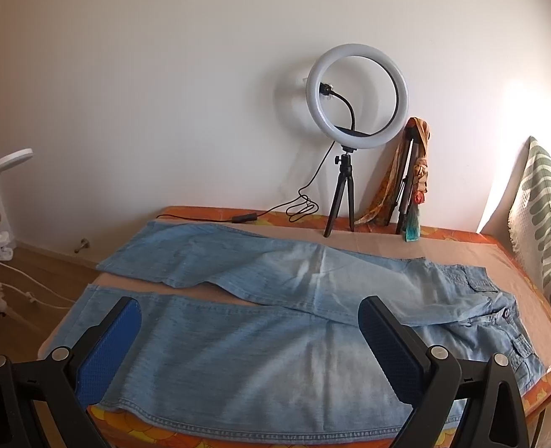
Depth-wise, the spot at <216, 396> or the pants at <296, 322>: which comes first?
=> The spot at <216, 396>.
Given the spot at <269, 144> and the spot at <307, 300>, return the one farther from the camera.
=> That's the spot at <269, 144>.
hey which is further back, the spot at <41, 176> or the spot at <177, 43>
=> The spot at <41, 176>, I'd say.
How far is the pants at <296, 322> from the spot at <216, 396> in millimetres? Roughly is fine.
=> About 177 millimeters.
